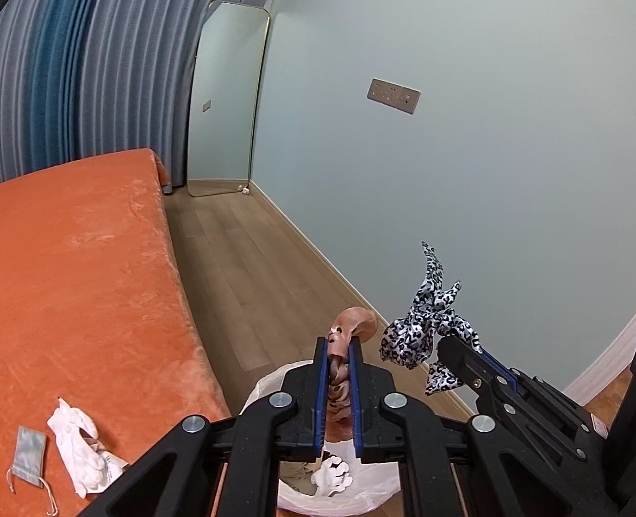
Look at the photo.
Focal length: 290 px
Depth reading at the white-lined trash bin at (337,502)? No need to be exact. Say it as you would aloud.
two hundred fifty-two millimetres

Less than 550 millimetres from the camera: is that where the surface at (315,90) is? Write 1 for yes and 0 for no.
0

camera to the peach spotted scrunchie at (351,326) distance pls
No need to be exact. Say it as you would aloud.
one hundred twenty-six millimetres

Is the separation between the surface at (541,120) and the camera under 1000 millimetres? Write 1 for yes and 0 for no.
1

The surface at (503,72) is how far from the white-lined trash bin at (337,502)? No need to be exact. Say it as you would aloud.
one thousand fifty-five millimetres

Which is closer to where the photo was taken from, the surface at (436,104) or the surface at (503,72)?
the surface at (503,72)

